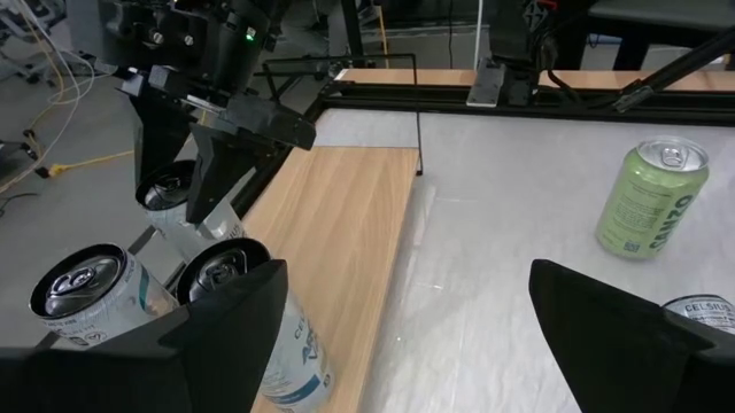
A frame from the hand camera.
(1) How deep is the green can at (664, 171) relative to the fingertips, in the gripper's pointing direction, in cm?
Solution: 22 centimeters in the pointing direction.
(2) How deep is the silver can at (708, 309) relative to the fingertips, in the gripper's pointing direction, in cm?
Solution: 16 centimeters in the pointing direction.
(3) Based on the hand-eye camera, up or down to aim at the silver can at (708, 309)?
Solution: Down, as the camera sees it.
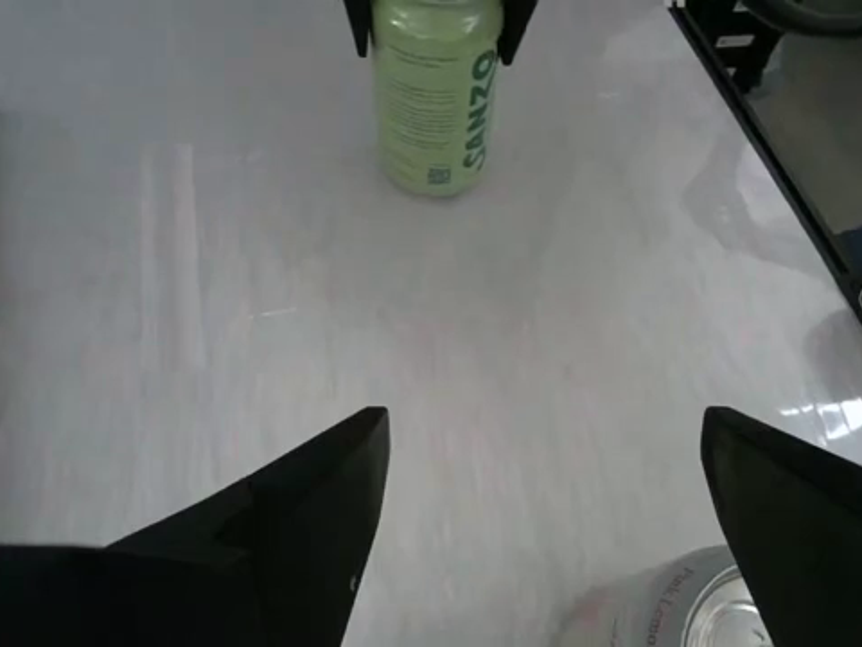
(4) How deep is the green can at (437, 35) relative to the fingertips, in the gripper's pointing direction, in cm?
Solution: 19 centimeters in the pointing direction.
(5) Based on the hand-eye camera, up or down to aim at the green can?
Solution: Up, as the camera sees it.
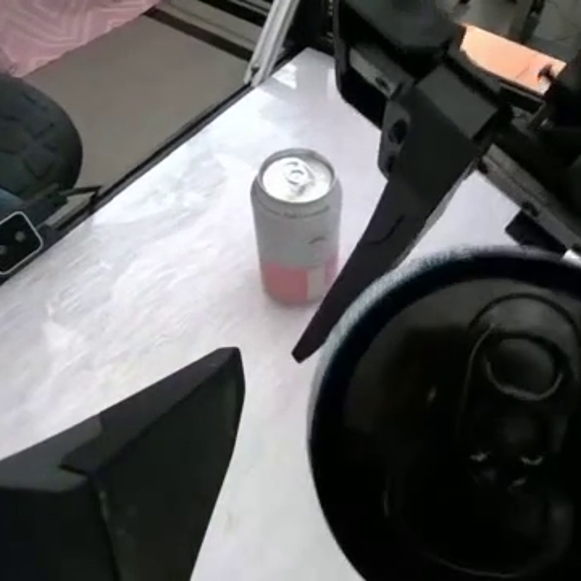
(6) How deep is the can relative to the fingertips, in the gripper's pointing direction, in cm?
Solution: 27 centimeters in the pointing direction.
